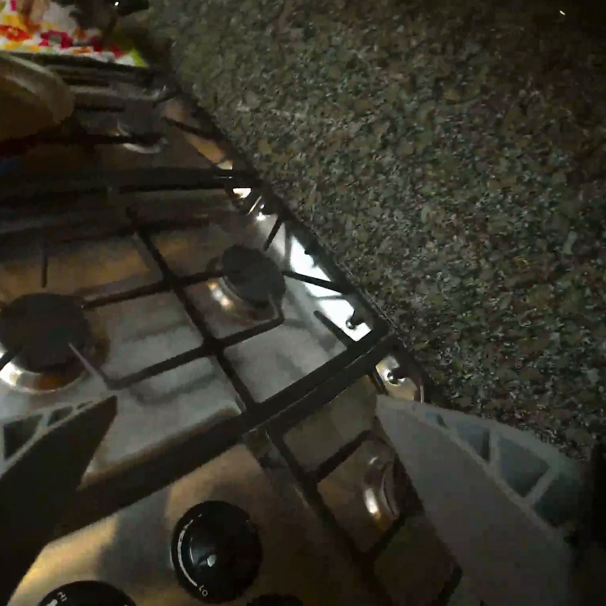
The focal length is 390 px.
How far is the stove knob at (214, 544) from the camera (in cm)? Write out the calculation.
Physical size ≈ 6.8 cm
Opposite edges: (205, 502), (226, 600)
Apparent size = √((226 - 205)² + (600 - 502)²) = 100 px
Distance = focal length · physical size / apparent size = 390 · 6.8 / 100 = 26.5 cm
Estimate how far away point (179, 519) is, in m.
0.263
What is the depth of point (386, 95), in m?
0.472
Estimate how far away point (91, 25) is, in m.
0.644
